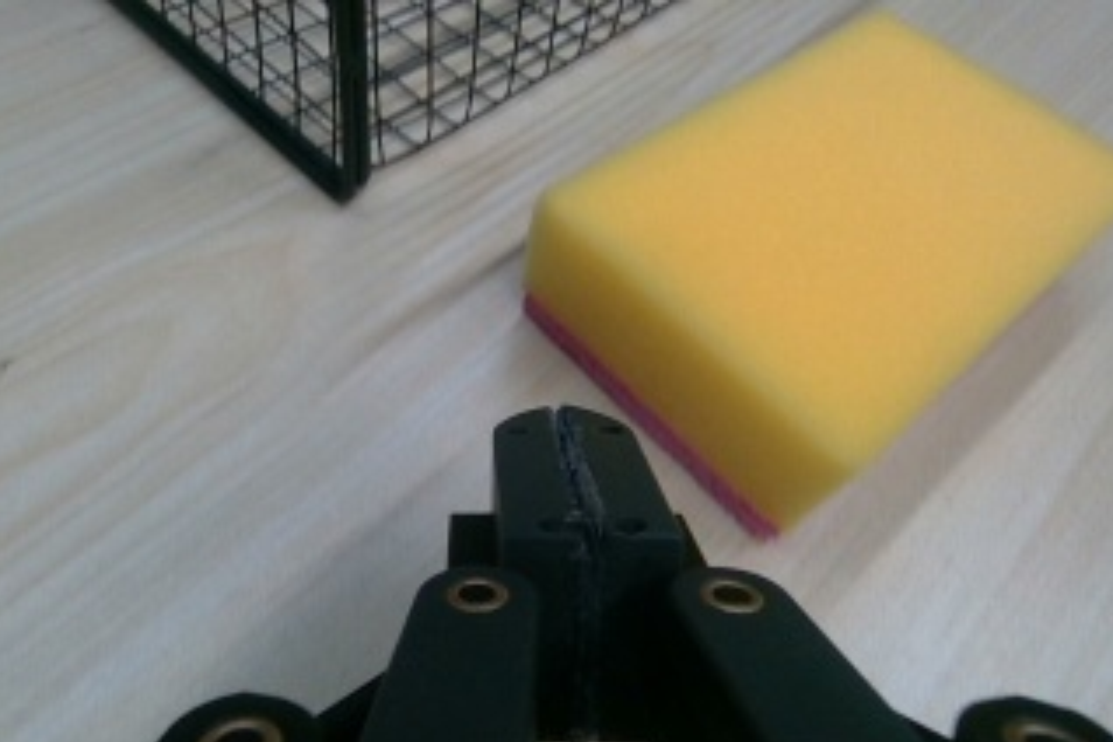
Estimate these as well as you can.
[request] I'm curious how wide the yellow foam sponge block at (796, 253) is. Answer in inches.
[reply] 2.7 inches.
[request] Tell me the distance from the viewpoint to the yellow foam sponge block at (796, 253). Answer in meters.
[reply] 0.134 meters.
